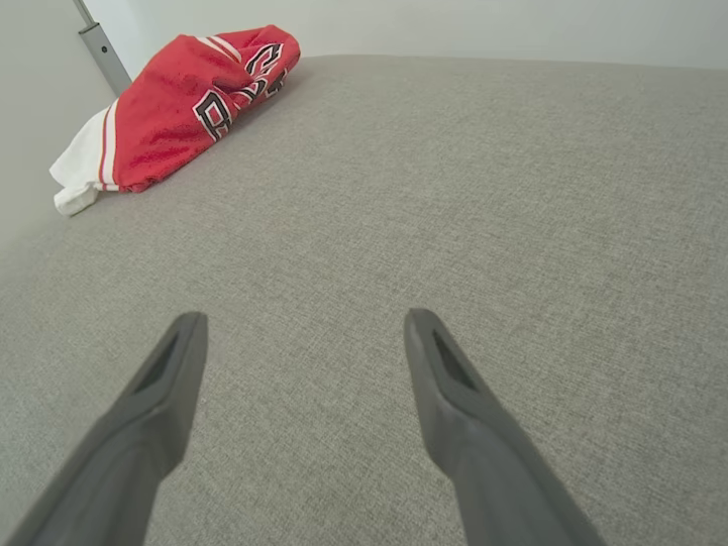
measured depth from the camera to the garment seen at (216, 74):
37.5 cm
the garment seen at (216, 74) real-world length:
25.5 cm
